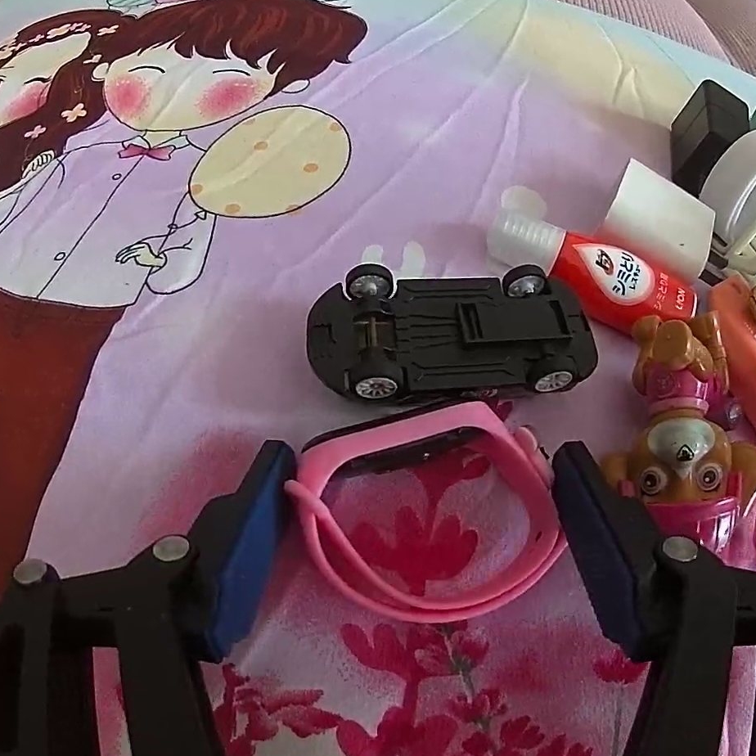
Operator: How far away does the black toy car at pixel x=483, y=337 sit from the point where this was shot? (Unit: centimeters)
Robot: 12
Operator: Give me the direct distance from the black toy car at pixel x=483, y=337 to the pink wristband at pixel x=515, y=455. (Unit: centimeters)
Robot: 3
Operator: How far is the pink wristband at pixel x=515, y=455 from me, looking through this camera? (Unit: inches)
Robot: 5
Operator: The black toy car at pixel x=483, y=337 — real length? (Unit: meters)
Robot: 0.07
